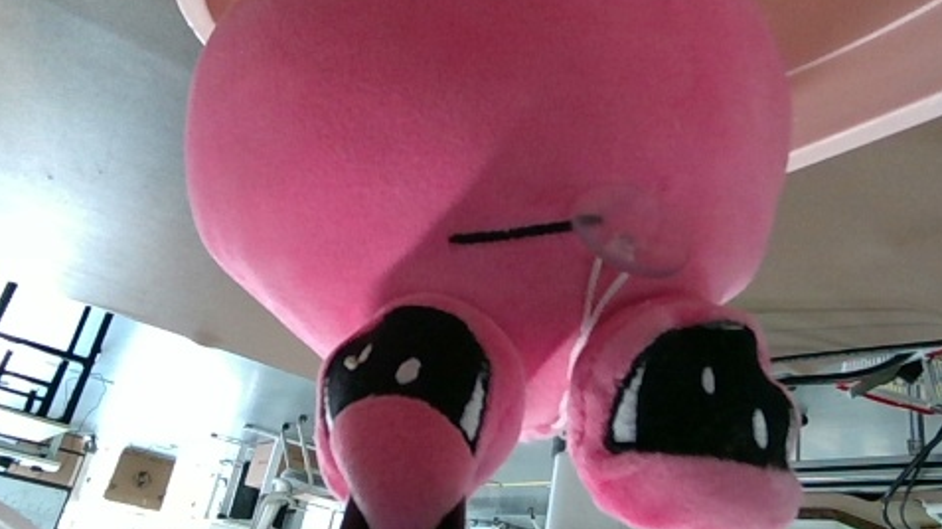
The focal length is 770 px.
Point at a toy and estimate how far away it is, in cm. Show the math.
Pixel: (486, 147)
Opposite edges: (260, 299), (775, 203)
Span in pixels = √((775 - 260)² + (299 - 203)²) = 524 px
Real span ≈ 13.5 cm
Depth = focal length · real span / span in pixels = 770 · 13.5 / 524 = 19.8 cm
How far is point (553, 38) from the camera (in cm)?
18.2
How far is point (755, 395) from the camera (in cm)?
16.2
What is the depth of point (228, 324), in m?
1.152
